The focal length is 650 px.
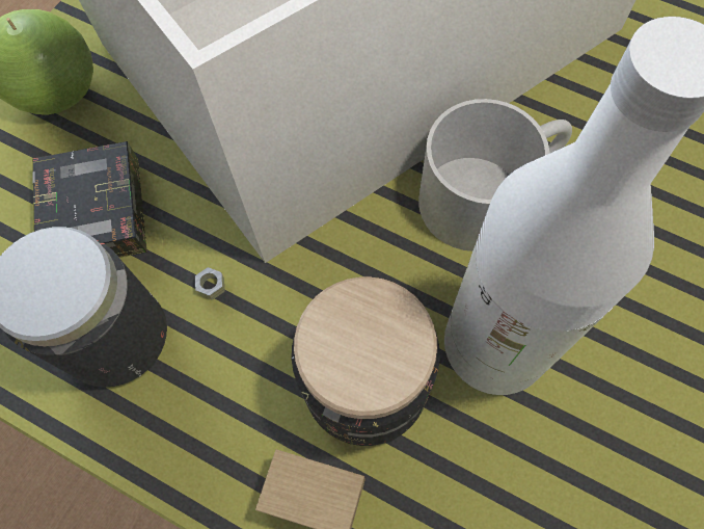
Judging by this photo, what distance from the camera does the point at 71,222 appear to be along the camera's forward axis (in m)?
0.482

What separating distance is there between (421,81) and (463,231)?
11.0 cm

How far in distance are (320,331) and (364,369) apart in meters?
0.033

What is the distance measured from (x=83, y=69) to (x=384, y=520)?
15.97 inches

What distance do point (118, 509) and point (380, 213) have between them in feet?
3.527

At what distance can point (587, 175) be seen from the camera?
23.5cm

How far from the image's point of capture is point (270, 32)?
0.305 metres

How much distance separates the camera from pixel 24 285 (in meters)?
0.373

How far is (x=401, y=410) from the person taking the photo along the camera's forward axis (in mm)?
365

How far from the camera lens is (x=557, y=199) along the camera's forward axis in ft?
0.834

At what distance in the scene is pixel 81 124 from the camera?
54.8cm

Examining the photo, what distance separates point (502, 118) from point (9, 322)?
34.2cm

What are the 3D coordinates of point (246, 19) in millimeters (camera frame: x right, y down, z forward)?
(-94, -218, 585)

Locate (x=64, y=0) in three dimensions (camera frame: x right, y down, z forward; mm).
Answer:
(-260, -240, 601)

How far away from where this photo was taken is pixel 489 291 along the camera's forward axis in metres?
0.319

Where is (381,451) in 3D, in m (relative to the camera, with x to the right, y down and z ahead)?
(0.020, 0.126, 0.439)

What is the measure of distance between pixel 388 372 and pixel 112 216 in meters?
0.251

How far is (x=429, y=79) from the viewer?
43.2cm
